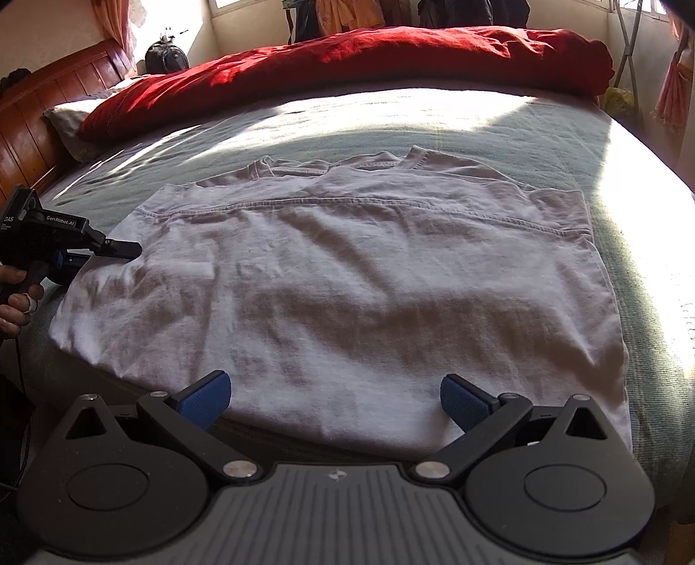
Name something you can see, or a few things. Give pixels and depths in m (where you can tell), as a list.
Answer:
- pillow [68, 126]
- wooden headboard [51, 100]
- white T-shirt [340, 279]: 0.206 m

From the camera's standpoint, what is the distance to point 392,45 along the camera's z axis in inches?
24.58

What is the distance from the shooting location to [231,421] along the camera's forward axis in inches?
6.30

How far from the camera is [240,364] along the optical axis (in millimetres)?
180

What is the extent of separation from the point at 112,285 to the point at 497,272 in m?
0.320

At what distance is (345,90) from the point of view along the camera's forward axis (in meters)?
0.644

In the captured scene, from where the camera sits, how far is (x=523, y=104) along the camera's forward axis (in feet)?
1.614

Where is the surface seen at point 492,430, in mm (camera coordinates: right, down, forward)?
(36, 36, 69)

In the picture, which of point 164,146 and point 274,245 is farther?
point 164,146

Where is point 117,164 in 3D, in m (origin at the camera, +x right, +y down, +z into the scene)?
(-0.570, -0.306, 0.639)

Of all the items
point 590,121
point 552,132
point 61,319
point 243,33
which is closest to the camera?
point 61,319

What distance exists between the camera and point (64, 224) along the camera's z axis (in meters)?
0.221

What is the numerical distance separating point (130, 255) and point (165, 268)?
0.225ft

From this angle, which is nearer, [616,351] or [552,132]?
[616,351]

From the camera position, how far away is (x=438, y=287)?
19.0 centimetres

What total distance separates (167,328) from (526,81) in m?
0.863

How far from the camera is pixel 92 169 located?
738 mm

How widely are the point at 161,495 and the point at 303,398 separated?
0.398 ft
